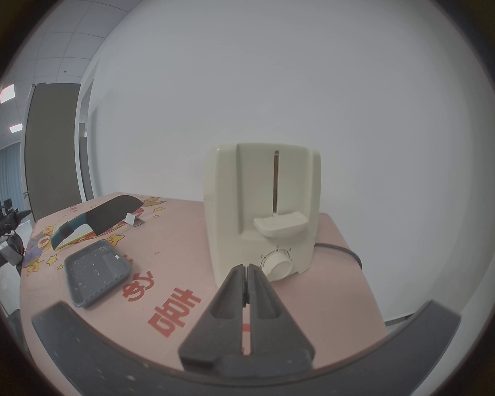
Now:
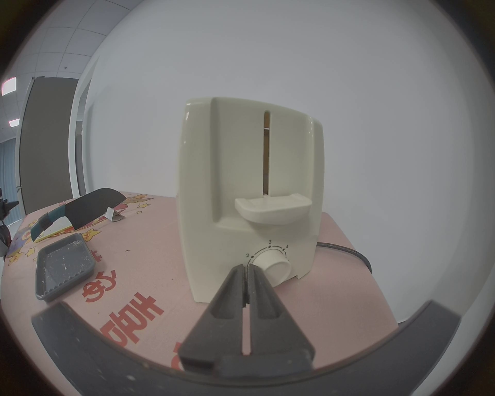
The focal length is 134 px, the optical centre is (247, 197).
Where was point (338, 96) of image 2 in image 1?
[339, 107]
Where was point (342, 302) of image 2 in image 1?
[334, 288]
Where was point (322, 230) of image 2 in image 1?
[322, 231]
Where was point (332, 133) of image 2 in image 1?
[333, 142]
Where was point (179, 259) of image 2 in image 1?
[205, 258]
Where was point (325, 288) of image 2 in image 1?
[321, 278]
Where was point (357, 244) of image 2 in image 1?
[355, 241]
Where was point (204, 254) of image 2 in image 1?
[237, 254]
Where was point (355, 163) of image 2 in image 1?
[354, 169]
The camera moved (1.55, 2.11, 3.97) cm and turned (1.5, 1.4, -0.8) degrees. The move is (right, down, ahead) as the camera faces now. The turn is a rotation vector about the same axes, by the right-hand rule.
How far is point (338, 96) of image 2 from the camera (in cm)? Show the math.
Match in image 1: (339, 107)
Lens distortion: too large to triangulate
Depth ≈ 24.1 cm
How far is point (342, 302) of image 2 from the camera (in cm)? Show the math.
Match in image 1: (334, 288)
Lens distortion: too large to triangulate
Depth ≈ 8.9 cm
